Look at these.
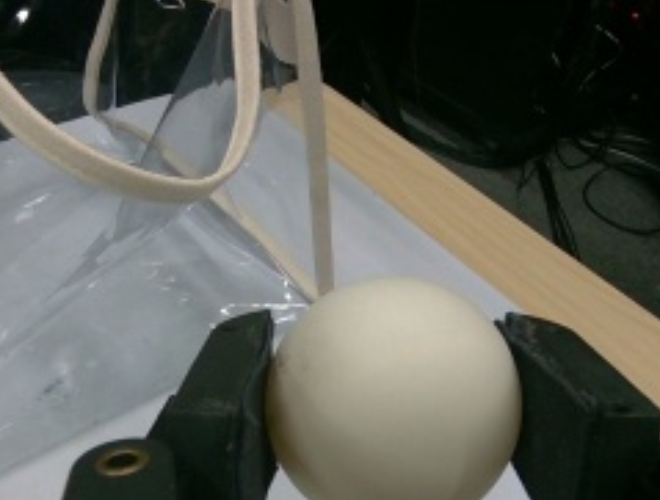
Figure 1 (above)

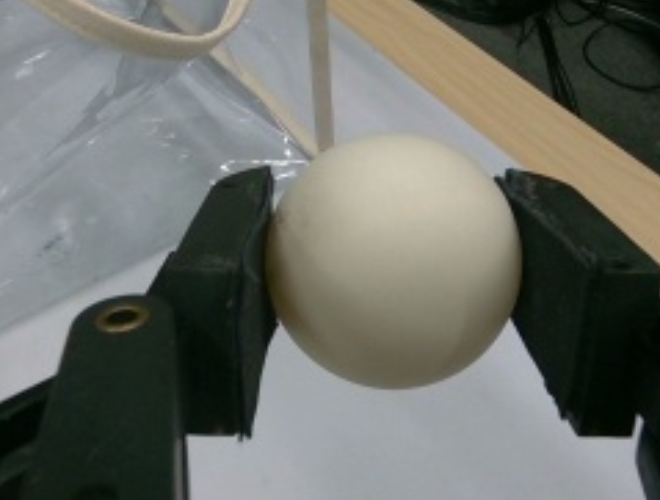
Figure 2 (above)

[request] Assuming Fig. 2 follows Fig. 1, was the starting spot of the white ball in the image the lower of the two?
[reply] yes
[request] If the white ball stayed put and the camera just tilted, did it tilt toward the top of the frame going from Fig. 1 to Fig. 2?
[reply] no
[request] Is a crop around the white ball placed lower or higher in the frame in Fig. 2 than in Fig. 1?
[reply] higher
